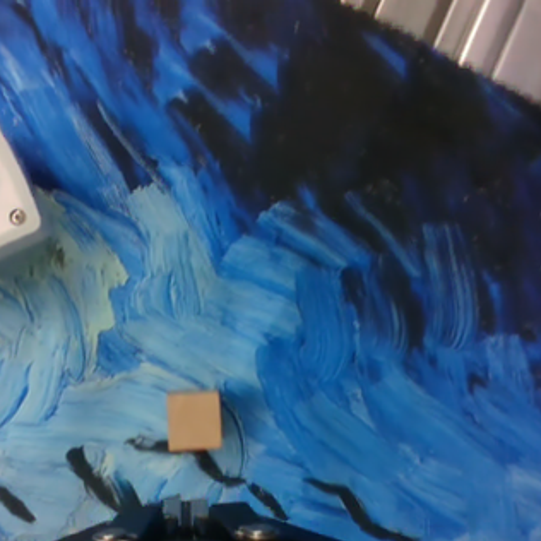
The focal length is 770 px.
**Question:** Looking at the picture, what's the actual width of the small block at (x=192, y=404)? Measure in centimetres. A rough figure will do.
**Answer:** Approximately 3 centimetres.

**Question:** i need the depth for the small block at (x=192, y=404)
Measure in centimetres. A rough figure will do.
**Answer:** Approximately 41 centimetres.

